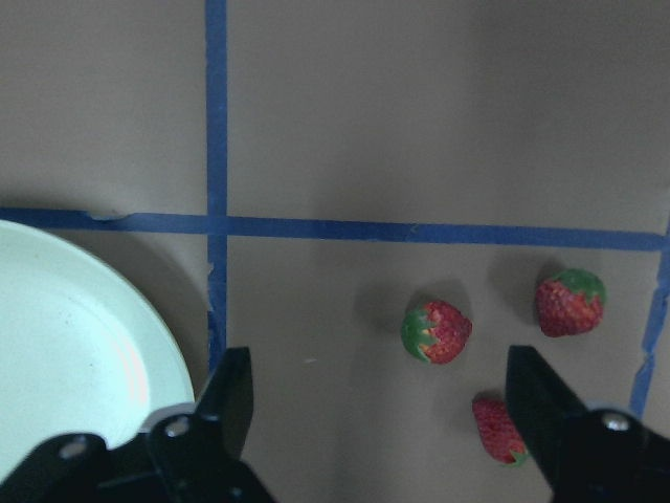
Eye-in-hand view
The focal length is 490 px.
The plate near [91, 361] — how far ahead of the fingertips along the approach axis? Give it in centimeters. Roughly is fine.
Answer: Roughly 8 centimeters.
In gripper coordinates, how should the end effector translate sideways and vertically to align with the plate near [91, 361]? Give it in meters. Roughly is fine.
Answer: Shift 0.14 meters left and 0.04 meters down.
